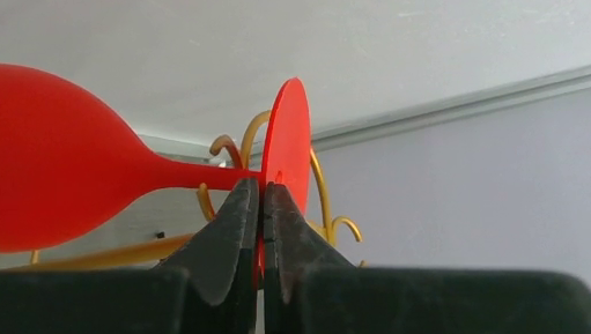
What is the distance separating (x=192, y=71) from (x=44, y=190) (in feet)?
1.178

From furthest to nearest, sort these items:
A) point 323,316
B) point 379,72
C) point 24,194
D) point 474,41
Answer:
point 379,72 → point 474,41 → point 24,194 → point 323,316

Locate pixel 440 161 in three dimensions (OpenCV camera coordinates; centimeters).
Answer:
(24.0, -1.1, 85.0)

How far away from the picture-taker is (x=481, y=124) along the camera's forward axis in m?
0.832

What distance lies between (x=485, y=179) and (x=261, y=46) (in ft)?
1.693

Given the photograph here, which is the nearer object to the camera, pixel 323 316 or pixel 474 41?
pixel 323 316

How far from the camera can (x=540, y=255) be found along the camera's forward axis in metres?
0.788

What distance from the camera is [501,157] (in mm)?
818

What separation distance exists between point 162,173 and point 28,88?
0.046 metres

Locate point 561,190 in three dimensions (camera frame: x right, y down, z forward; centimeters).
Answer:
(40.4, 3.4, 78.6)

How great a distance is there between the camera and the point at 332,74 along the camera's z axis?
1.877 ft

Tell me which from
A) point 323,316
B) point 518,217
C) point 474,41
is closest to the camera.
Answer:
point 323,316

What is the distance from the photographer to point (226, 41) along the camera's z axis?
0.423 metres

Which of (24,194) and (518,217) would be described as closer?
(24,194)

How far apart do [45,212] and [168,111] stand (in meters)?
0.467

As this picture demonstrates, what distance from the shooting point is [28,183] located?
0.131m

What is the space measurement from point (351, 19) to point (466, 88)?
1.272ft

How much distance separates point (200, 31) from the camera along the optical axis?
0.397 m

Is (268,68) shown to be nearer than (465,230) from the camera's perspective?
Yes

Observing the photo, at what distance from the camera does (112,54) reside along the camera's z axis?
1.337 feet

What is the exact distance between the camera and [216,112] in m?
0.631

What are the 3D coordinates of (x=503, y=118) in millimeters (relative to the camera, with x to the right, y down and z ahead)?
(335, -80, 821)

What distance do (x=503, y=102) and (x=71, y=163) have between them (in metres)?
0.789
